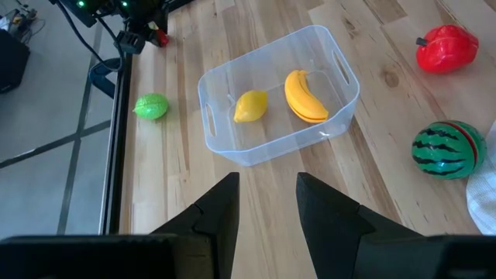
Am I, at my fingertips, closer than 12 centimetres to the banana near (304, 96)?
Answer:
no
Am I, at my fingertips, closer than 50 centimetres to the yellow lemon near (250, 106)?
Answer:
yes
